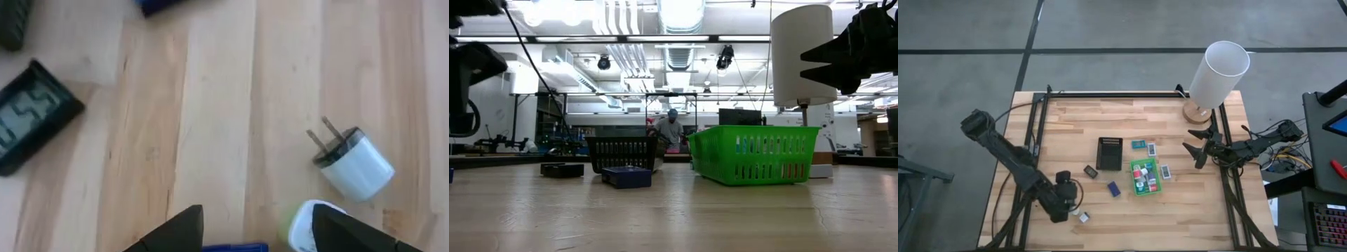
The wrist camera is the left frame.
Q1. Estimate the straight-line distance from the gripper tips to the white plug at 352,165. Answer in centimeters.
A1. approx. 7.5 cm

